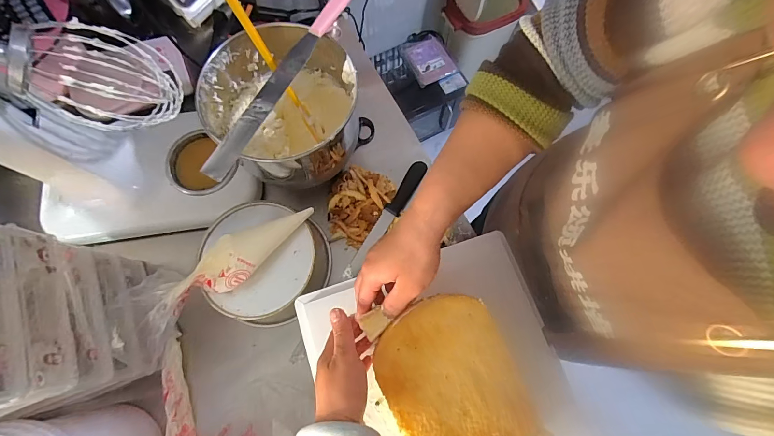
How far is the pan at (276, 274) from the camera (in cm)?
57.5
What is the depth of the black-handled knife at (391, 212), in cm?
64.5
